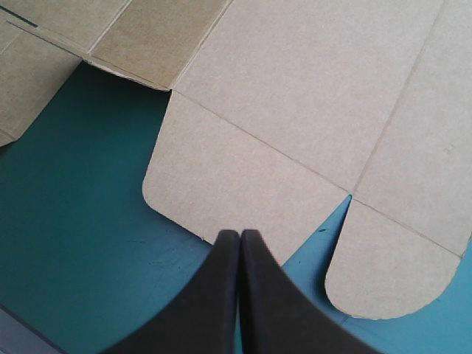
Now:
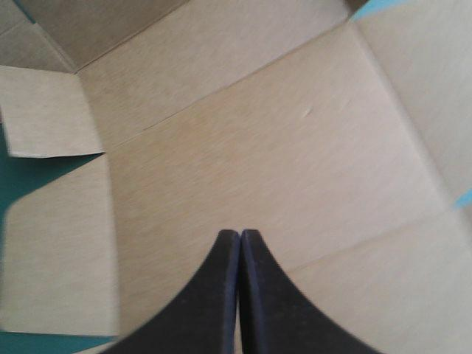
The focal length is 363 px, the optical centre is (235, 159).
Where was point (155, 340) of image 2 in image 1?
on the gripper
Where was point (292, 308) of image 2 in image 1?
on the gripper
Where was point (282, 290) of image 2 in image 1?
on the gripper
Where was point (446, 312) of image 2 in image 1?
[451, 213]
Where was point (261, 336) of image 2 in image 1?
on the gripper
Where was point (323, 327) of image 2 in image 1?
on the gripper
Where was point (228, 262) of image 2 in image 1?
on the gripper
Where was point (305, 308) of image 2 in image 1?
on the gripper
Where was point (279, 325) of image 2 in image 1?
on the gripper
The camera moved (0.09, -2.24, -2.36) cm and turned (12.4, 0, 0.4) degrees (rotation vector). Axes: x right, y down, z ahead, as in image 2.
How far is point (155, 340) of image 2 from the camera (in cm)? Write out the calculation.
Same point in image 1: it moves with the camera, so can't triangulate
Depth ≈ 6.2 cm
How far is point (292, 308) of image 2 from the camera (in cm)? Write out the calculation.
Same point in image 1: it moves with the camera, so can't triangulate
Depth ≈ 7.6 cm
